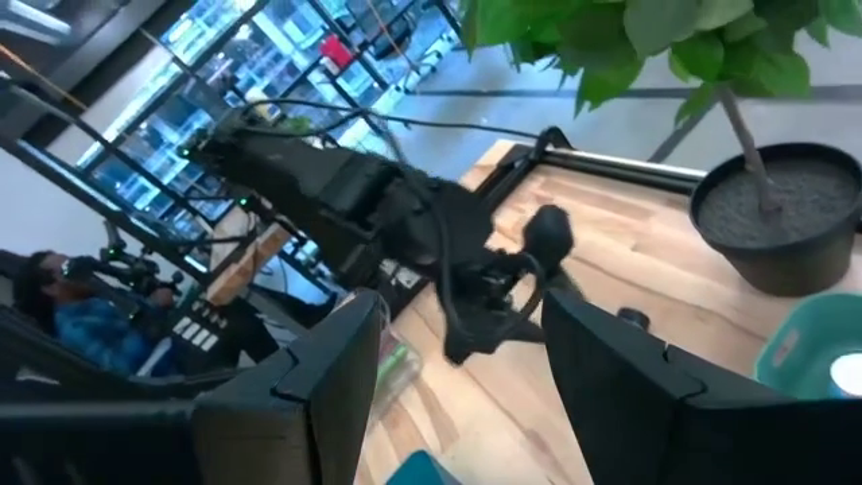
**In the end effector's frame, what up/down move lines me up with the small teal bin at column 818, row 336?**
down by 136 mm

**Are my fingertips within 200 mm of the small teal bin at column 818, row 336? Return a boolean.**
false

